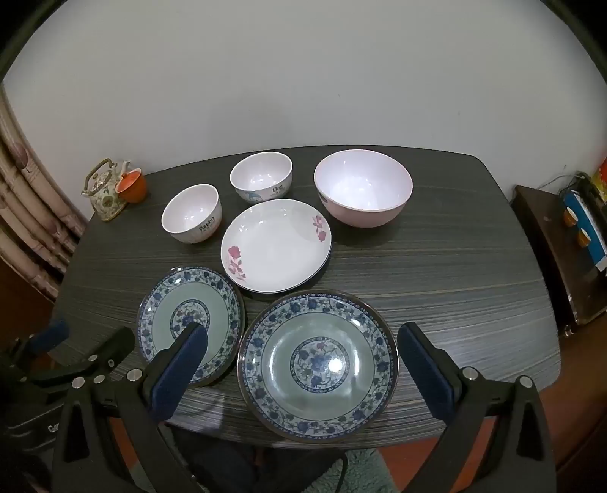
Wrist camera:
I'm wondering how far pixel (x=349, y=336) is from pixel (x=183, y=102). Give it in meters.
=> 0.573 meters.
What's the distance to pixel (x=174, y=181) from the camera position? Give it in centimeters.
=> 50.6 centimeters.
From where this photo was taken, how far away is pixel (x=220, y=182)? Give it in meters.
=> 0.477 meters.
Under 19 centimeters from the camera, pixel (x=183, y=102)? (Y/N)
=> N.
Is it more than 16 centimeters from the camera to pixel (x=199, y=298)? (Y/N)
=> Y.
